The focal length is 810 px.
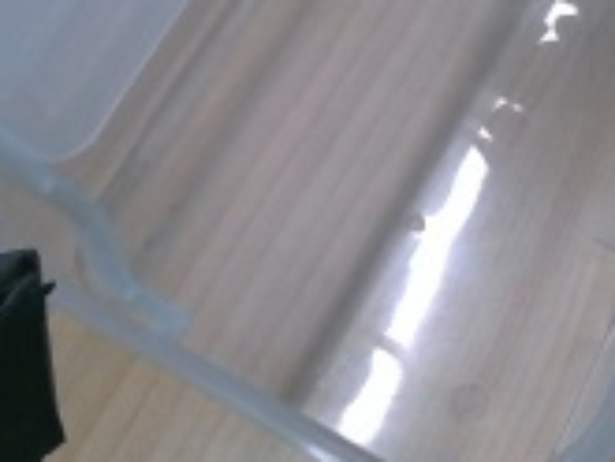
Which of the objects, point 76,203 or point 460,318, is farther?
point 76,203

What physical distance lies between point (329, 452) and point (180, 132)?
5.00 inches

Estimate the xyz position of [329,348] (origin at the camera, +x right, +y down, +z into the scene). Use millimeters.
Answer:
(7, 37, 256)

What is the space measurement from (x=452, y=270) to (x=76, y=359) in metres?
0.128

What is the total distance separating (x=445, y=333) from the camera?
251 mm

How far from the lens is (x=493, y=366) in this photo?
244 millimetres

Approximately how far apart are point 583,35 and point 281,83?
108 millimetres

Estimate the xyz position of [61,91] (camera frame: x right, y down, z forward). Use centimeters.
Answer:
(-9.4, -5.4, 31.4)

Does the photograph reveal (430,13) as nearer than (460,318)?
No

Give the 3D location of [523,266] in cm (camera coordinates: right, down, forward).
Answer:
(6.8, 1.1, 25.3)

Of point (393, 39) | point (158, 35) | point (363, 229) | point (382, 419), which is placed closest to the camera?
point (382, 419)

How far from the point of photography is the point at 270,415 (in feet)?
0.824

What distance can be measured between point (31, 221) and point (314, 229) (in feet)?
0.344

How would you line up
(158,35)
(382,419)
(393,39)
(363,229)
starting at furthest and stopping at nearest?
(158,35)
(393,39)
(363,229)
(382,419)

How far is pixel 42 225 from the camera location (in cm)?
29.4

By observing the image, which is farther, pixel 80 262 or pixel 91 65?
pixel 91 65

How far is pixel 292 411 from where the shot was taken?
0.250m

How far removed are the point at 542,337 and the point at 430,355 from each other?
0.113 feet

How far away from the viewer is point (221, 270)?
27.3 cm

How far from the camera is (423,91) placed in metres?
0.283

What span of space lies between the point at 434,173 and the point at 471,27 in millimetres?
58

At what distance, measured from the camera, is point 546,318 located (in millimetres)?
246

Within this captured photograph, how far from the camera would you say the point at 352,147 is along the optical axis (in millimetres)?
280
